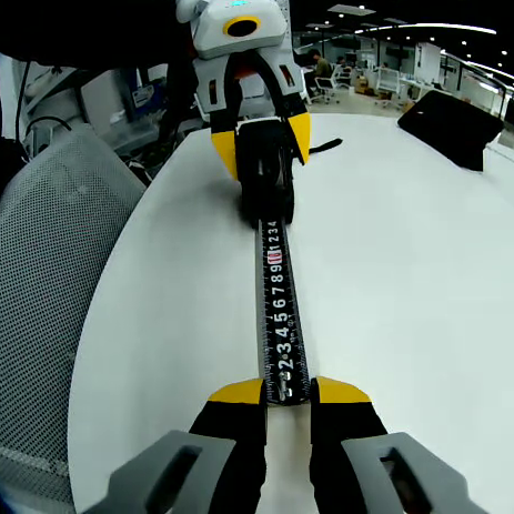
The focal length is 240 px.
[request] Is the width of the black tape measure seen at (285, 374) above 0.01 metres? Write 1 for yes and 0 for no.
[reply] 1
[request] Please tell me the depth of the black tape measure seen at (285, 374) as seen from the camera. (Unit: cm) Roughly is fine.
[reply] 11
